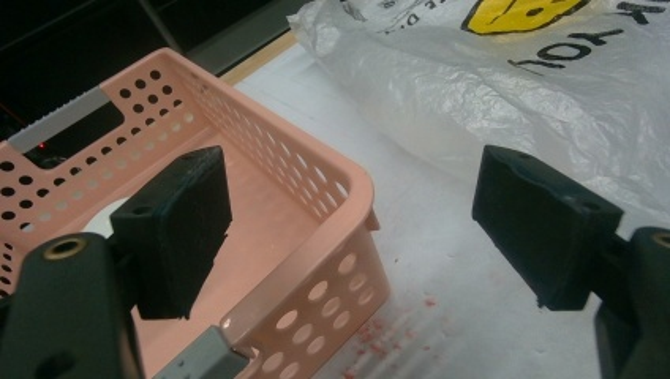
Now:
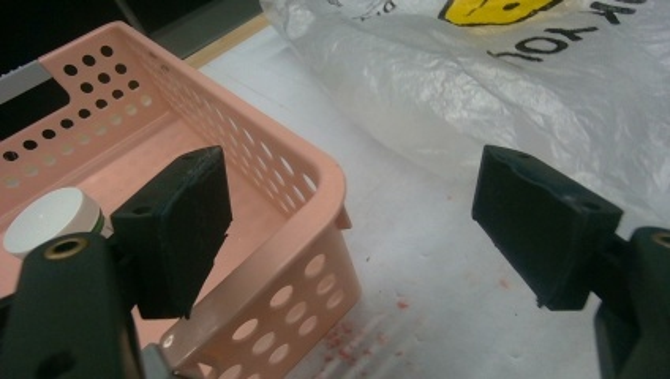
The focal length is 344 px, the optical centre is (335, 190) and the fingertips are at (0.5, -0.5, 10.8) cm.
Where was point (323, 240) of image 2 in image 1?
[354, 241]
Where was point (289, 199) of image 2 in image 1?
[323, 205]
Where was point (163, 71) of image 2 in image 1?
[204, 90]
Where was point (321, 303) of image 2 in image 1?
[353, 300]
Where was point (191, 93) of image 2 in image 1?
[231, 110]
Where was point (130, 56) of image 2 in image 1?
[175, 78]
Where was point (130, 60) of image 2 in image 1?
[175, 82]
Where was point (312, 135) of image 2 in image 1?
[338, 146]
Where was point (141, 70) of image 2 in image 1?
[184, 90]
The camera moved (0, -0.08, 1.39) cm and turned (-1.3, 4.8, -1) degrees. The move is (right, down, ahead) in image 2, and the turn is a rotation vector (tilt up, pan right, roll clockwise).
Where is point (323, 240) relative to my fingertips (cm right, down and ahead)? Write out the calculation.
Same point in image 1: (354, 241)
Lens distortion: small
Without the rotation = (354, 241) rotated by (1.3, -4.8, 1) degrees = (324, 233)
Disparity in y = 233 - 240 = -7 px, too small to triangulate
Depth ~ 11.3 cm
Right of the camera = (x - centre x) * depth / focal length = (323 - 335) * 11.3 / 344 = -0.4 cm
Down from the camera = (y - centre y) * depth / focal length = (240 - 190) * 11.3 / 344 = 1.6 cm
Offset = (right, down, depth) - fingertips = (-0.4, 1.6, 11.3) - (0.5, -0.5, 10.8) = (-0.9, 2.1, 0.5) cm
Between the fingers? no
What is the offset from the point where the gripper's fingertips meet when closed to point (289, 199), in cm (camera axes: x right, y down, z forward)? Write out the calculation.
Same point in image 1: (323, 205)
Lens distortion: small
Without the rotation = (323, 205) rotated by (1.3, -4.8, 1) degrees = (294, 197)
Disparity in x = 294 - 289 = 5 px, too small to triangulate
Depth ~ 16.1 cm
Right of the camera = (x - centre x) * depth / focal length = (289 - 335) * 16.1 / 344 = -2.2 cm
Down from the camera = (y - centre y) * depth / focal length = (199 - 190) * 16.1 / 344 = 0.4 cm
Offset = (right, down, depth) - fingertips = (-2.2, 0.4, 16.1) - (0.5, -0.5, 10.8) = (-2.7, 0.9, 5.3) cm
Between the fingers? no
